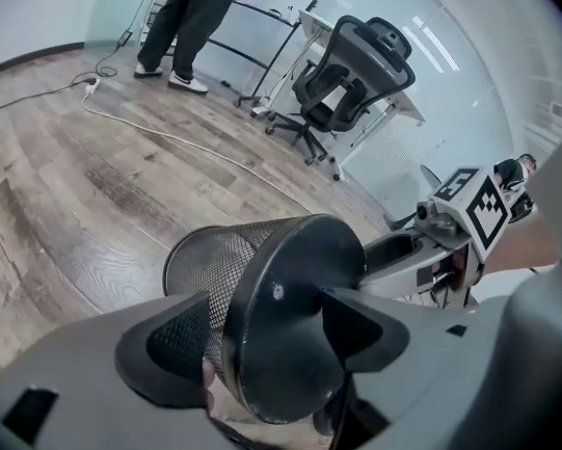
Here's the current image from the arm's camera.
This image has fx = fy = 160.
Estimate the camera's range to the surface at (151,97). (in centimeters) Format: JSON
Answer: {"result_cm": 54.6}
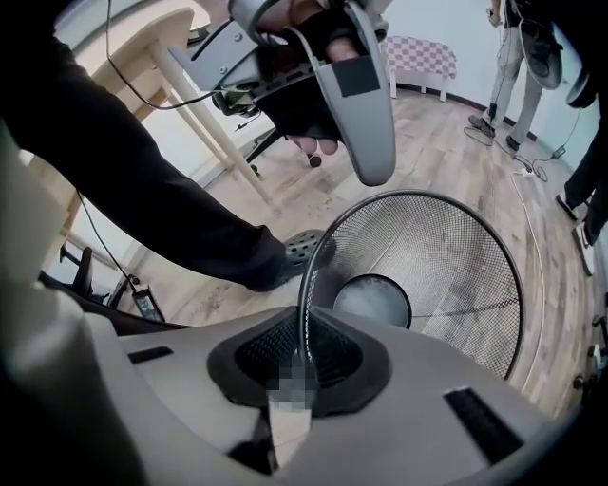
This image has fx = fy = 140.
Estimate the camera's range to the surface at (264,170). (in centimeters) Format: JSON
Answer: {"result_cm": 78.2}
